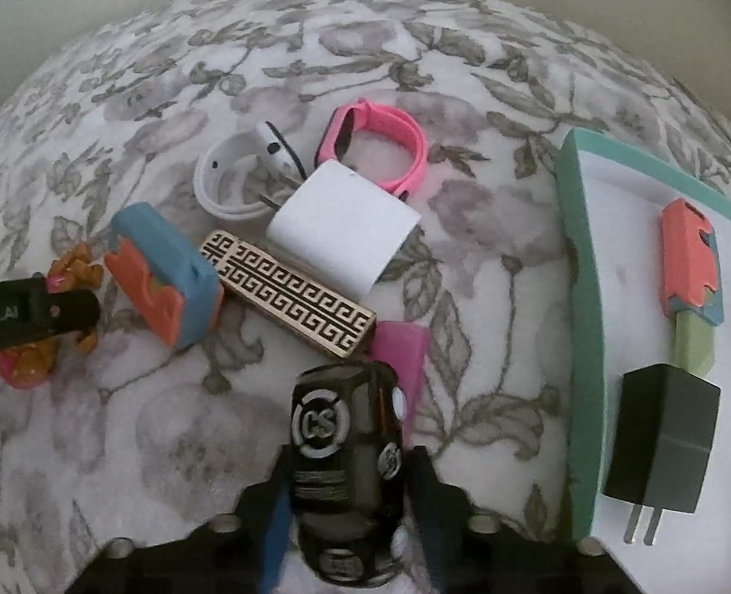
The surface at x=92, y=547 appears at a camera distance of 10.2 cm.
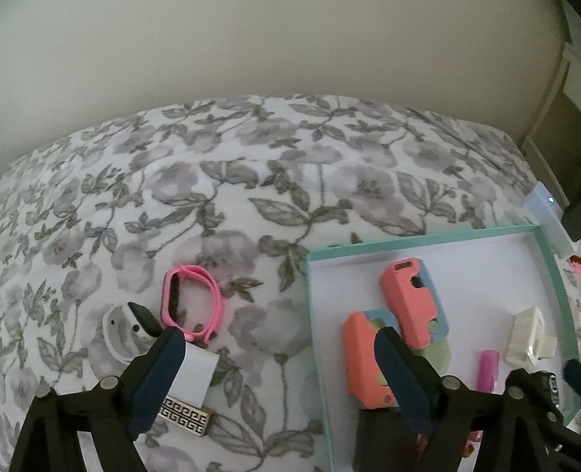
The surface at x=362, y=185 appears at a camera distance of 25.2 cm.
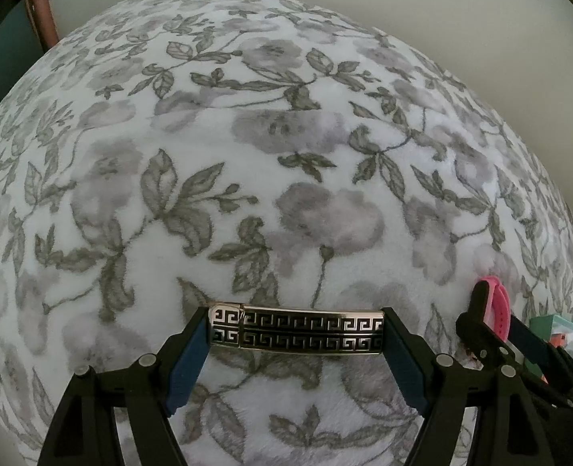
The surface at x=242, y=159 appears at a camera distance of 15.1 cm.
